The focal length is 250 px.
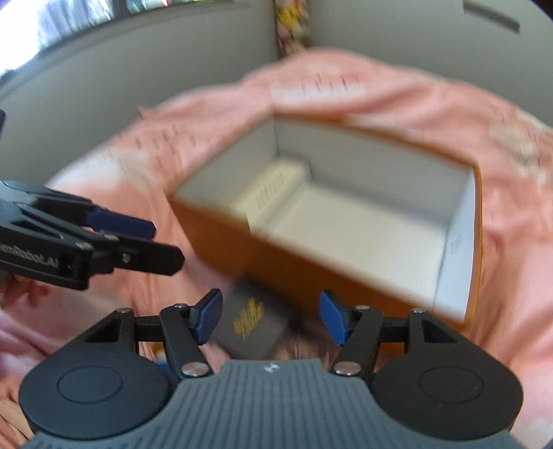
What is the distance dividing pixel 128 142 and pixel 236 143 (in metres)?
0.276

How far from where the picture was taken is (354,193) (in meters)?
0.369

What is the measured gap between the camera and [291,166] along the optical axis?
38.5cm

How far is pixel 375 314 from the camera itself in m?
0.087

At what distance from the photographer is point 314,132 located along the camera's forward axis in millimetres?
340

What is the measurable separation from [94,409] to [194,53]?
5.676 feet

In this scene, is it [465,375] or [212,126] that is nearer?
[465,375]

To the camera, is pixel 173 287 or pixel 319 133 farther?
pixel 319 133

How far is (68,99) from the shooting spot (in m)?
0.816

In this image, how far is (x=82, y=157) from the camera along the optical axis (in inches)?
40.45

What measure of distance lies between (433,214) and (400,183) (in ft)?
0.220

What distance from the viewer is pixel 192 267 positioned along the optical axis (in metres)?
0.306

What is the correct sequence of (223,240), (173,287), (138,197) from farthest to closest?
(138,197), (173,287), (223,240)

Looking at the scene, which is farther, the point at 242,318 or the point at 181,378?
the point at 242,318

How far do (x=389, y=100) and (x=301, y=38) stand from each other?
1712 millimetres

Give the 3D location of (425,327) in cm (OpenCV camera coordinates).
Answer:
(5.4, 3.4, 7.5)

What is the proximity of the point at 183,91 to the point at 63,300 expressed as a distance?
152.6 cm

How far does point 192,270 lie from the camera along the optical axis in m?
0.303

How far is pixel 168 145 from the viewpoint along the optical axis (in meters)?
0.461

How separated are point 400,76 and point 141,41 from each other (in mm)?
1259

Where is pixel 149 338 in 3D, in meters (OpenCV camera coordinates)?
(-0.045, 0.039, 0.081)

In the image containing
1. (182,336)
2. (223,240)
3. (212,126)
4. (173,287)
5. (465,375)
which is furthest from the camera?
(212,126)

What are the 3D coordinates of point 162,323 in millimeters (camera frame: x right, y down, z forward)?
(-38, 32, 80)
